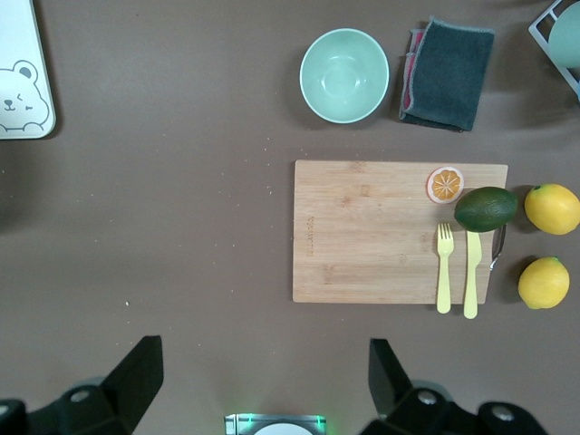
(1) i need the depth for the spot at (83, 97)
Measure in metres.
Solution: 0.529 m.
(2) what's the gap in depth from the spot at (109, 419) to the spot at (154, 213)
Measure in metres.
Solution: 0.482 m.
(3) what depth is the spot at (213, 421) at
Measure in metres.
Solution: 0.676 m.
(4) What's the as-the-crow-flies distance from the spot at (83, 97) to the spot at (213, 421)? Measure in metres.
Solution: 0.620 m.
(5) How far into the scene is the spot at (265, 285), counting from the camera? Measure in metres.
Solution: 0.602 m.
(6) Estimate how far the spot at (539, 325) lies from the spot at (265, 285) in the physical scene. Measure in metres.
Solution: 0.492 m.
(7) How far back from the lens is the spot at (539, 325)? Measure in metres.
Solution: 0.616 m.
